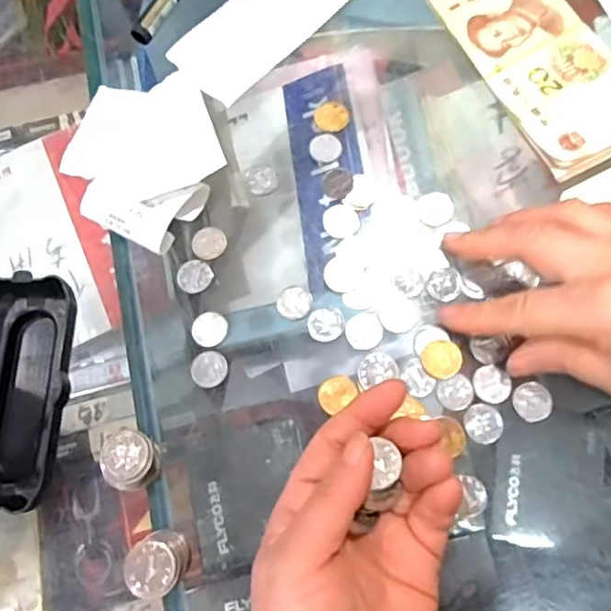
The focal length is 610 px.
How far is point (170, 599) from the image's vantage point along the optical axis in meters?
0.288

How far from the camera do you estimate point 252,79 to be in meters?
0.371

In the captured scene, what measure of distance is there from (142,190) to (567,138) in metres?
0.234

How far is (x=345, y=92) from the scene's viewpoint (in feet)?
1.642

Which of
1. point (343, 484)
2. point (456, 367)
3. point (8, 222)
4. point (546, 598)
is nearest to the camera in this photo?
point (343, 484)

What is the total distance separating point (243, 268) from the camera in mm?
475

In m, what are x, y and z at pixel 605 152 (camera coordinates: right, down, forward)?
(0.163, -0.083, 0.326)

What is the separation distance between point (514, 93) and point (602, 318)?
0.160 metres

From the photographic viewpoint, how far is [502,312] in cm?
27.9

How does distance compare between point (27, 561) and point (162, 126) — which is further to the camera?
point (27, 561)

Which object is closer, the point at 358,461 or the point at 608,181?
the point at 358,461

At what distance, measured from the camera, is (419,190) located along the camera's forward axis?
1.728 ft

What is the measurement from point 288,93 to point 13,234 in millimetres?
266

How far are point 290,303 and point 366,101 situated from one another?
254 millimetres

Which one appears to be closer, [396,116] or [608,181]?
[608,181]

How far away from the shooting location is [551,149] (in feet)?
1.072

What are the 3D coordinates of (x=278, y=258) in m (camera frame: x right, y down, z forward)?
(-0.021, -0.036, 0.473)

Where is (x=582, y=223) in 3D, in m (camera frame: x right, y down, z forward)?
(0.126, -0.038, 0.275)

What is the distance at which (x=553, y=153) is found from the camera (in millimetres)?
326

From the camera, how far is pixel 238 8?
38.3cm

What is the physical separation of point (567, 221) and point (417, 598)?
0.175 meters

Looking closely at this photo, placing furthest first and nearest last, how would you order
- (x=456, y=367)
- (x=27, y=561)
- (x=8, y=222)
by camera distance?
(x=8, y=222) → (x=27, y=561) → (x=456, y=367)
